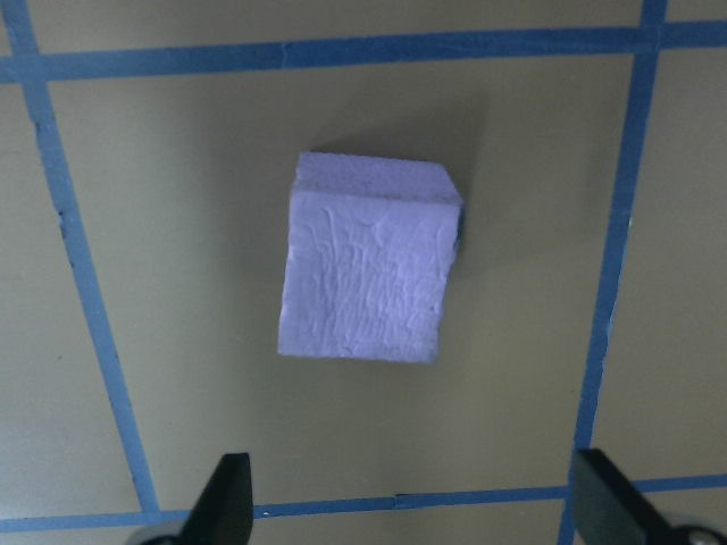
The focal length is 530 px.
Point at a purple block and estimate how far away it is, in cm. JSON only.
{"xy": [375, 221], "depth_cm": 17.1}
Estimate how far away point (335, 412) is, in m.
0.273
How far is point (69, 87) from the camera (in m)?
0.205
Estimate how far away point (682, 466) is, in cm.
29.8
